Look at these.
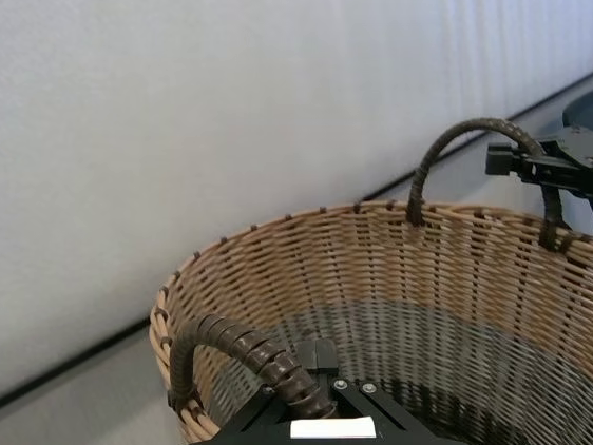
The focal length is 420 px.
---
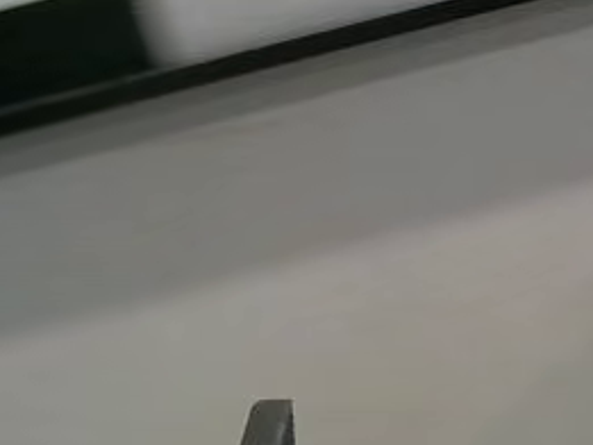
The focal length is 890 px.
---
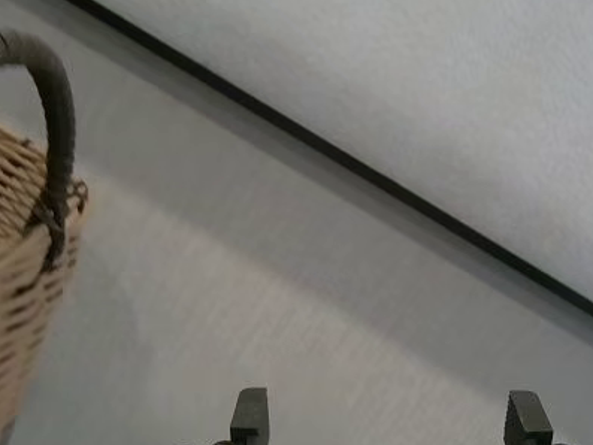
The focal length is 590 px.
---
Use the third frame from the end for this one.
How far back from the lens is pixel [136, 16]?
17.4 in
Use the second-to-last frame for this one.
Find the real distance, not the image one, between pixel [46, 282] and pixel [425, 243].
8.4 in
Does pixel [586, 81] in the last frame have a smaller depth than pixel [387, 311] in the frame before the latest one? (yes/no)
yes
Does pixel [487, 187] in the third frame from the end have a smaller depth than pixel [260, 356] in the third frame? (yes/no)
no
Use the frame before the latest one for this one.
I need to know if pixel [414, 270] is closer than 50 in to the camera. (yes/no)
yes
